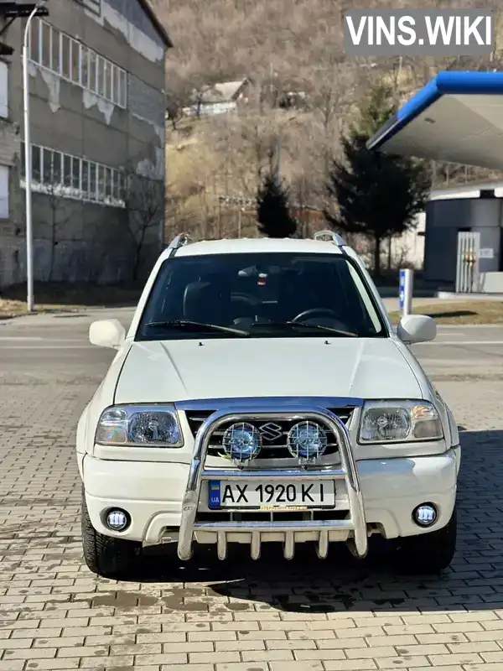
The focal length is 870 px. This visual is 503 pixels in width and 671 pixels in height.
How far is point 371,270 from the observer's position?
2031 inches

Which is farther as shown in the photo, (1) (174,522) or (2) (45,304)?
(2) (45,304)

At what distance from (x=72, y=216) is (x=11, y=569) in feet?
117

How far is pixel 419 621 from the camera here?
13.5ft

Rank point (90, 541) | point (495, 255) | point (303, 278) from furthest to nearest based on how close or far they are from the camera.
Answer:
point (495, 255) > point (303, 278) > point (90, 541)

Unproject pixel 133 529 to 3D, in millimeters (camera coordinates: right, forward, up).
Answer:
(-564, 4148, -930)

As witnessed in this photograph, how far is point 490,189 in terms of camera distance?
39.2m

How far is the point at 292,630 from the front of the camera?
4.02 meters

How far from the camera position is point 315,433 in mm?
3994

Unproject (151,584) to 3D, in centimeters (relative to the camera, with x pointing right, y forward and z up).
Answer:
(-53, 460, -132)

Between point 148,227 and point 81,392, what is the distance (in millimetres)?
39213

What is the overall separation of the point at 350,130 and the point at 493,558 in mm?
49106

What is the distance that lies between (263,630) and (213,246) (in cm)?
291

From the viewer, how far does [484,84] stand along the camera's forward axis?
72.2ft

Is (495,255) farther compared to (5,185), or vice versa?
(495,255)

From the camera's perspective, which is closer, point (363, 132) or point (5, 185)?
point (5, 185)

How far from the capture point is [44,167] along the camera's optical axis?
119ft

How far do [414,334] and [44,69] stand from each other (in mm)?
33792

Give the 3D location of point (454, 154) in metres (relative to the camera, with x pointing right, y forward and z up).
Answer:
(8.23, 35.06, 7.31)

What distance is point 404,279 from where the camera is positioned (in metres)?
23.2

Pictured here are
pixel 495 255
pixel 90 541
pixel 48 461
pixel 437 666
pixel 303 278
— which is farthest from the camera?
pixel 495 255

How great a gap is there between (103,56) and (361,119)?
1720 cm

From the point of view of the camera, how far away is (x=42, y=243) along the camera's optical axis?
3609 cm
